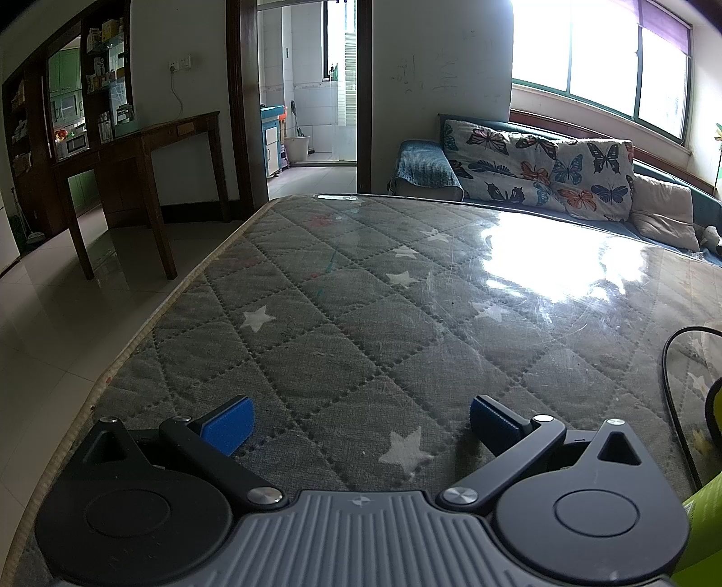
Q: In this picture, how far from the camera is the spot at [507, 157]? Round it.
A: 93 cm
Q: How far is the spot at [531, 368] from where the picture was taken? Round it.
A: 15 cm
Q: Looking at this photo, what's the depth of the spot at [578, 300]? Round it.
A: 20 cm
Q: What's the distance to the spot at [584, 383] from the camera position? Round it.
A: 14 cm
